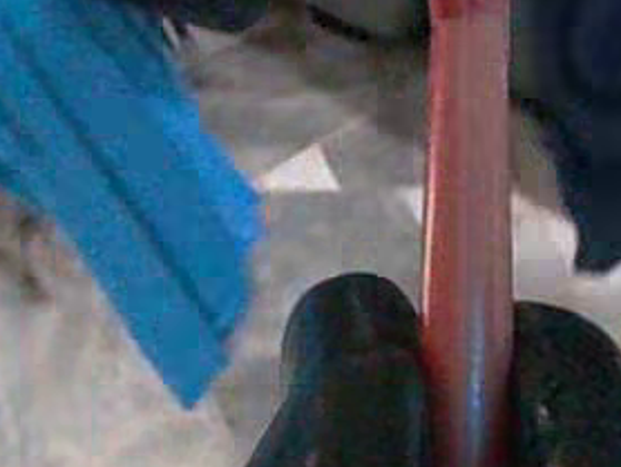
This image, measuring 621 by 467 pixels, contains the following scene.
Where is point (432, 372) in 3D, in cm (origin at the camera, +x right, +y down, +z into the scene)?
(1.0, 1.2, 7.7)

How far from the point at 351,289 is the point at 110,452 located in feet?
2.787

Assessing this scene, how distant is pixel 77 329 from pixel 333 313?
3.164 feet

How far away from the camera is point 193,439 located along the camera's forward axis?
2.897 ft

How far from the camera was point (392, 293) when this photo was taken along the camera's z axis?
9.2 centimetres

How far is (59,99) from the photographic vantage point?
647 mm

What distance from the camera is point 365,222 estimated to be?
1034 mm

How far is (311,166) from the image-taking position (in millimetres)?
1122

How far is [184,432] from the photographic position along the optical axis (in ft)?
2.924

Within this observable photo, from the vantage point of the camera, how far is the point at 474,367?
7.6 centimetres

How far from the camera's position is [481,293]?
79mm

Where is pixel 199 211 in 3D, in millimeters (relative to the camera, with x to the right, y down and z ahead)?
(-88, -17, 752)

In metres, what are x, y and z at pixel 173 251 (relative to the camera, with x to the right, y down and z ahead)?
(-0.110, 0.015, 0.752)

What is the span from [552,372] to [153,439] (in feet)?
2.822

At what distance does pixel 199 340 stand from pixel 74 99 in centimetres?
24.7

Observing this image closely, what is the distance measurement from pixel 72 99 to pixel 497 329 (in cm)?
61.3

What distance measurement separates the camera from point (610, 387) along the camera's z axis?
2.76 inches
